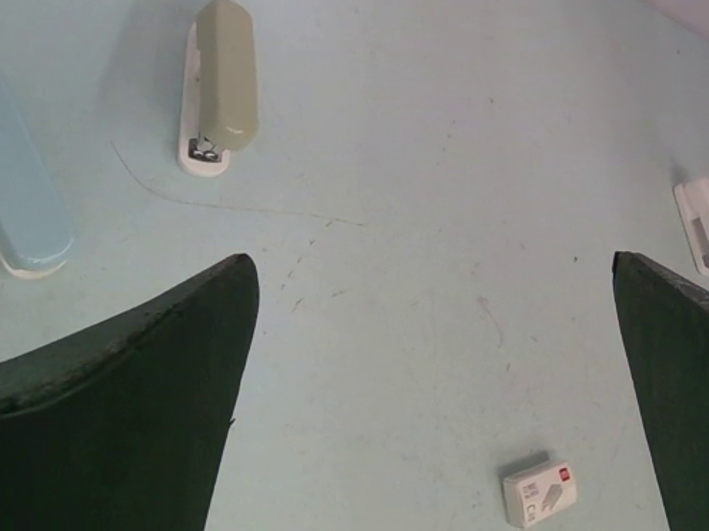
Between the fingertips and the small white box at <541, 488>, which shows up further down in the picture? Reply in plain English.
In the picture, the small white box at <541, 488> appears further down.
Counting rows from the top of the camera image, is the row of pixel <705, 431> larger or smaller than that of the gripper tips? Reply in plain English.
The row number is larger for pixel <705, 431>.
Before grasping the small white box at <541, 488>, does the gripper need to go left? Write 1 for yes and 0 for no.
0
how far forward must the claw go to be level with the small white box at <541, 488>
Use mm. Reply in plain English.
The forward distance from the fingertips along the gripper's axis to the small white box at <541, 488> is 29 millimeters.
